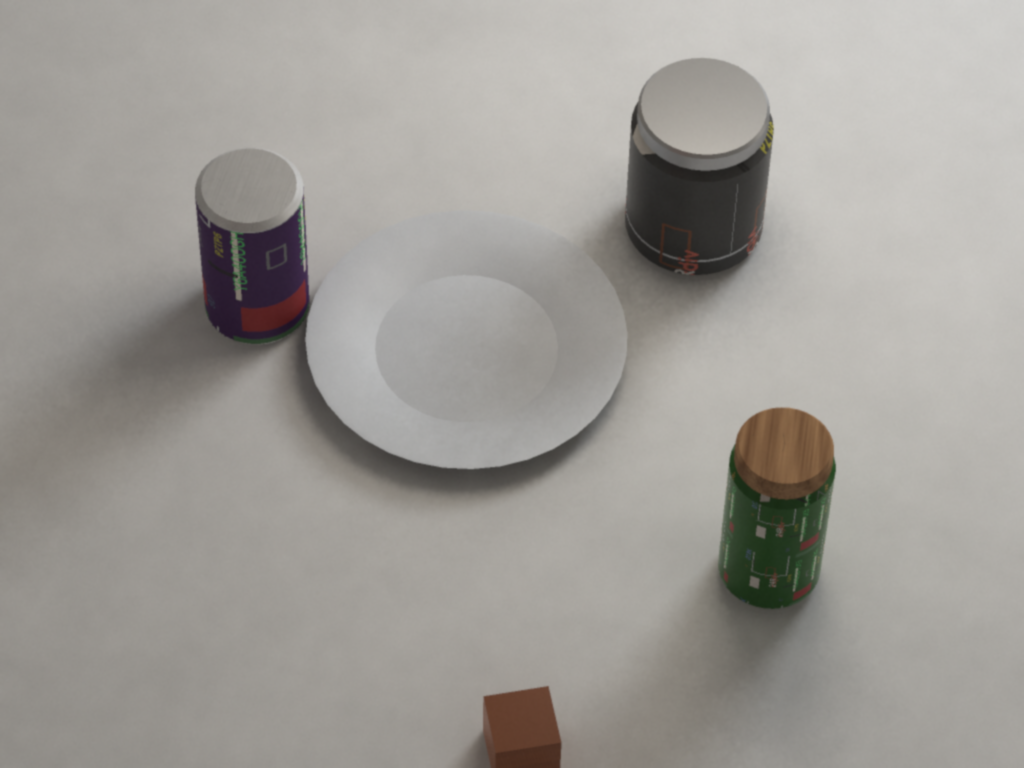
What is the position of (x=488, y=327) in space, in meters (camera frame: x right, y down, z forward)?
(-0.015, -0.036, 2.299)

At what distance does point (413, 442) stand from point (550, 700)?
216mm

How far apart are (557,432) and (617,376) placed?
0.056m

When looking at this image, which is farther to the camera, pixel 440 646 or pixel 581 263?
pixel 581 263

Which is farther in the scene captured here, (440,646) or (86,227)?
(86,227)

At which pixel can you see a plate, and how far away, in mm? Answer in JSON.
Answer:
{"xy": [466, 339], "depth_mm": 2293}

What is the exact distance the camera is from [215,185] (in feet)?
7.257

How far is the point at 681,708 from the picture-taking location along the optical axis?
214.3cm

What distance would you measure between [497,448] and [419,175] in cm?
23.1

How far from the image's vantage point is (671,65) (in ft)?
7.468

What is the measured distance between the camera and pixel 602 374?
226.7 cm

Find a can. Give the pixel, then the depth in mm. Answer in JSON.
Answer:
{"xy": [253, 245], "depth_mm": 2207}

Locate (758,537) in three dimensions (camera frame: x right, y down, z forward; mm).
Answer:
(143, 89, 2120)

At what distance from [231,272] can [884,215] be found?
435 mm

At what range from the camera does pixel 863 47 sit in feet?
8.025

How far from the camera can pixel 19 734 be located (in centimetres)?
212.6

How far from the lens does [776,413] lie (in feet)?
6.910

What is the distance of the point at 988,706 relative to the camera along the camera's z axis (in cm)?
214.7
